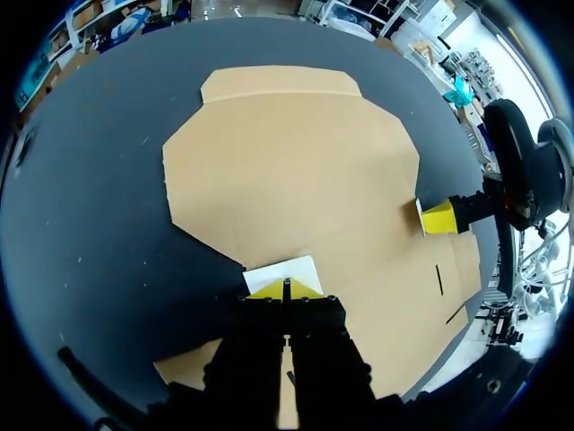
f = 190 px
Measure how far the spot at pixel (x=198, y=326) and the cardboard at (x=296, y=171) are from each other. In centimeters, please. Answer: Around 13.0 cm
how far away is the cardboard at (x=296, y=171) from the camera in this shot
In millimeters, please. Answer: Around 139 mm
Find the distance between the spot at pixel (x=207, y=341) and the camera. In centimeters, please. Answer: Around 9.4 cm
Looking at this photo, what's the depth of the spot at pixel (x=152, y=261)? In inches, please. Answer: Around 3.8 in
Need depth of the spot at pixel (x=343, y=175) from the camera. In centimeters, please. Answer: Around 15.0 cm
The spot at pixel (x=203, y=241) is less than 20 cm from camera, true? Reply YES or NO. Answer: YES
